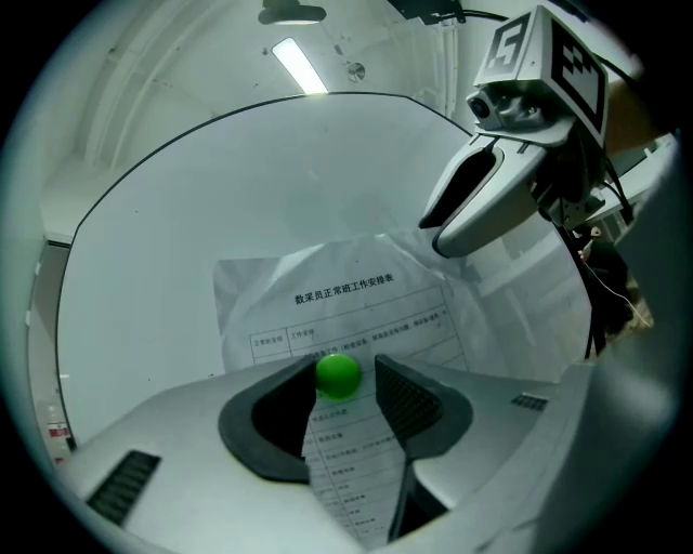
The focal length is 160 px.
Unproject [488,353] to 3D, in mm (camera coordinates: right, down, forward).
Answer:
(124, 67, 107)

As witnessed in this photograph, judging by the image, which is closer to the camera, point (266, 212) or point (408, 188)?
point (266, 212)

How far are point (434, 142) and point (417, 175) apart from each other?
0.154 metres

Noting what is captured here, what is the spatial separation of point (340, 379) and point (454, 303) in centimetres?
10.7

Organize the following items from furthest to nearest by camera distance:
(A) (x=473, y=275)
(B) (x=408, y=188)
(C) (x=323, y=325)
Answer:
(B) (x=408, y=188), (A) (x=473, y=275), (C) (x=323, y=325)

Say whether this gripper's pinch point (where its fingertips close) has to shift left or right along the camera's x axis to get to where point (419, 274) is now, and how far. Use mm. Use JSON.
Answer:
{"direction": "right", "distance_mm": 53}

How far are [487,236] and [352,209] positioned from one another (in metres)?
0.113

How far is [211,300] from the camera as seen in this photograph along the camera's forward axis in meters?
0.105

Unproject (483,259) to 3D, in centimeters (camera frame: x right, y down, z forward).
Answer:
(14.5, -1.8, 14.3)

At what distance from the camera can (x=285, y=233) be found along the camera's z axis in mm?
133

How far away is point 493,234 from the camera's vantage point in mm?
79

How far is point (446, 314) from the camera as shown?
11.8 centimetres

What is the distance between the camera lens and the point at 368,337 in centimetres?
10.8

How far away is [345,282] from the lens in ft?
0.396

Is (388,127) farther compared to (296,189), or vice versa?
(388,127)

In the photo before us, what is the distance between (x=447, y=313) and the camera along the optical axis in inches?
4.66

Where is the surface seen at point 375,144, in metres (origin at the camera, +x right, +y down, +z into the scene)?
(0.042, -0.195, 0.201)

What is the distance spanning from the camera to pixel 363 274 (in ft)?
0.408

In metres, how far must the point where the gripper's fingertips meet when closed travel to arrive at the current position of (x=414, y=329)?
0.044

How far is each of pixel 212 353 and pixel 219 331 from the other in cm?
1.7

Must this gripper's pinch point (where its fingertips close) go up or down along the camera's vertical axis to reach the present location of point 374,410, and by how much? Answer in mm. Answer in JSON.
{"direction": "down", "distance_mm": 37}

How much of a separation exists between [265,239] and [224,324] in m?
0.075

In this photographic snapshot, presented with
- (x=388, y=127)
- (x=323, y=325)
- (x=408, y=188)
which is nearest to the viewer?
(x=323, y=325)

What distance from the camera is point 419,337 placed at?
0.363 ft

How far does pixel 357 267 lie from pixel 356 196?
0.080 metres

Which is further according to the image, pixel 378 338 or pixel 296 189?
pixel 296 189

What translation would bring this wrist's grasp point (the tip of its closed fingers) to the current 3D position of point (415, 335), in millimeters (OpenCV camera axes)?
(42, -9, 1)
